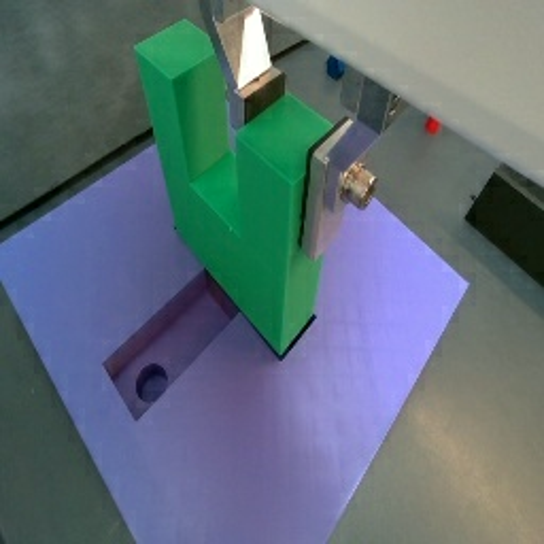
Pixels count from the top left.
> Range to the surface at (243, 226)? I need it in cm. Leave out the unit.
15.3
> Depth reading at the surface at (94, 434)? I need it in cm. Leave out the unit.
17.0
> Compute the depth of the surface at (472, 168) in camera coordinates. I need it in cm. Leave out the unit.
37.9
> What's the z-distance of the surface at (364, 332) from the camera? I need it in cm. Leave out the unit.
21.1
